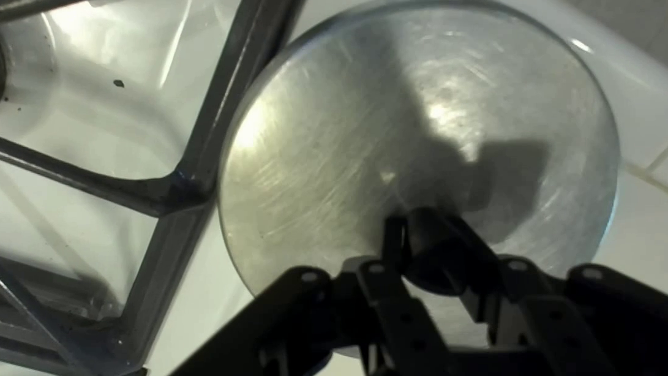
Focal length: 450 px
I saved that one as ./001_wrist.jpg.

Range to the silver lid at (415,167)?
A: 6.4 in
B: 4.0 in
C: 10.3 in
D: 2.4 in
A
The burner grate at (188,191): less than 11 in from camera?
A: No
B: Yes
B
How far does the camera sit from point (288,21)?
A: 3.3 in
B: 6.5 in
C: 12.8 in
B
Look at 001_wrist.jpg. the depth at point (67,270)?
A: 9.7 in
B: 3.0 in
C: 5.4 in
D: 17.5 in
A
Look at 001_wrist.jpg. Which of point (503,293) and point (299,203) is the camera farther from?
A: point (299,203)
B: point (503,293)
A
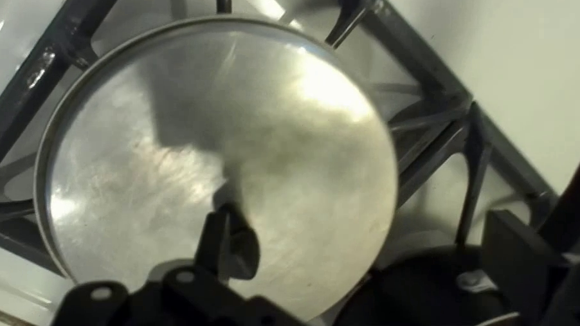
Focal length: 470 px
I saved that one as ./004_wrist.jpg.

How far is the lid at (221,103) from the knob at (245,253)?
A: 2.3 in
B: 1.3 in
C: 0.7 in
A
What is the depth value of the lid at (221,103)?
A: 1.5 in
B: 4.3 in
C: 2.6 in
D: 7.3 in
D
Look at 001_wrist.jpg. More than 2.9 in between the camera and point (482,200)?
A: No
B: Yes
B
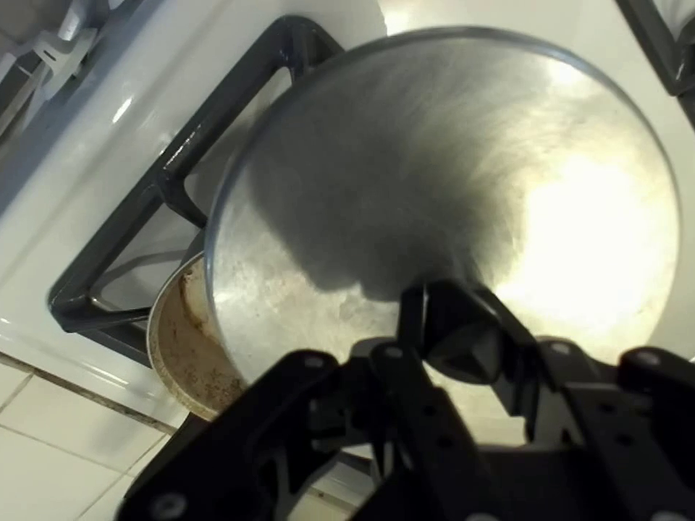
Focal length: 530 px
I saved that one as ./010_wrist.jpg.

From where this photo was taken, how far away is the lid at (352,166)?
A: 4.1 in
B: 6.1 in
B
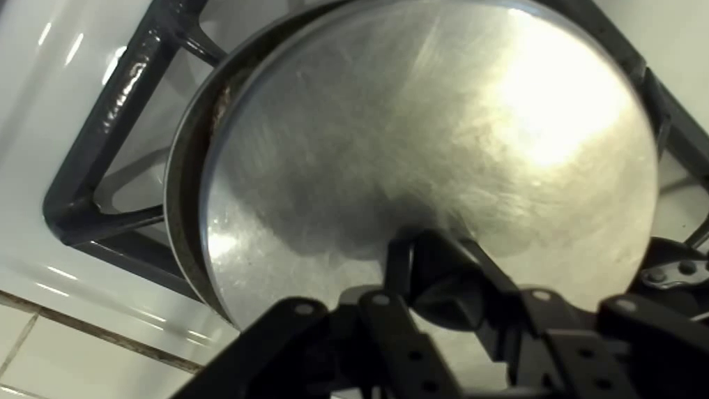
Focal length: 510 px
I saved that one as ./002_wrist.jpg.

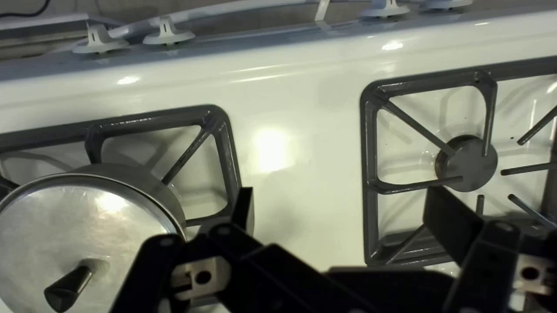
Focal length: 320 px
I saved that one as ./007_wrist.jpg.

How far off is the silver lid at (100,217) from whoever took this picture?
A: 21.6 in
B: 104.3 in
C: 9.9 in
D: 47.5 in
C
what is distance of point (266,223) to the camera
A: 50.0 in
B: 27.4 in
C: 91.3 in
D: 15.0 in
D
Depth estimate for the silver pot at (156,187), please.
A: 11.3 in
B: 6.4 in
A
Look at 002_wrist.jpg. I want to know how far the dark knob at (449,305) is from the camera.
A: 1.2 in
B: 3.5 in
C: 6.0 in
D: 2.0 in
C
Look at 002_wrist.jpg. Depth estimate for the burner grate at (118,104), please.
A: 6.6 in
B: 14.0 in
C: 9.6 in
C
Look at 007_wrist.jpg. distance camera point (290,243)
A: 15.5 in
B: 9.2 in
A
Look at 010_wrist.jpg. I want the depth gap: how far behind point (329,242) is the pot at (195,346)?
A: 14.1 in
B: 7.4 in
B
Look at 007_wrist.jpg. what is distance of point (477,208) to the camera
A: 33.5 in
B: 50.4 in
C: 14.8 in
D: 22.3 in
C
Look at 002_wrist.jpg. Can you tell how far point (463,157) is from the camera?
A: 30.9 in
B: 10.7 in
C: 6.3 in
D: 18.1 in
C
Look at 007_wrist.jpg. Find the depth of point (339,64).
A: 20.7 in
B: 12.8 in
B
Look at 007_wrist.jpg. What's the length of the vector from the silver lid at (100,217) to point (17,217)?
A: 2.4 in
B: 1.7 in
A
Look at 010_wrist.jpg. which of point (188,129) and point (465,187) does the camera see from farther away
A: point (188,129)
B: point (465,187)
A
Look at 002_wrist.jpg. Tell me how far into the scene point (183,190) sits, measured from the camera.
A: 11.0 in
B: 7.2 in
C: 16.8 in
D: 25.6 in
B
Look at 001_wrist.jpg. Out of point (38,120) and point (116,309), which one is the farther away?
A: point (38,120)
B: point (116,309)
B
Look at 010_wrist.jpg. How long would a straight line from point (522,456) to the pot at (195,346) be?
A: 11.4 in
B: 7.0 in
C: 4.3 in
A
